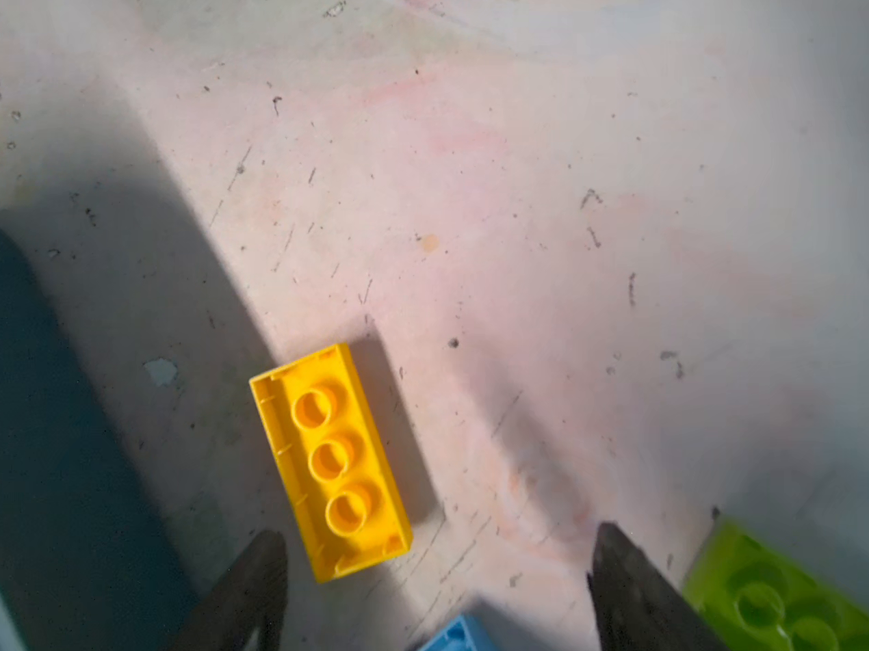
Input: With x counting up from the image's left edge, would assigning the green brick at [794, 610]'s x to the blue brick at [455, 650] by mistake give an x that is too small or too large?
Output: Too large
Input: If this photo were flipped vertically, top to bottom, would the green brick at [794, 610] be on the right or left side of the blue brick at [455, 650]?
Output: Right
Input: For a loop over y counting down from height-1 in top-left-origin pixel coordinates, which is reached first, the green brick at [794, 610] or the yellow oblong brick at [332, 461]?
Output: The green brick
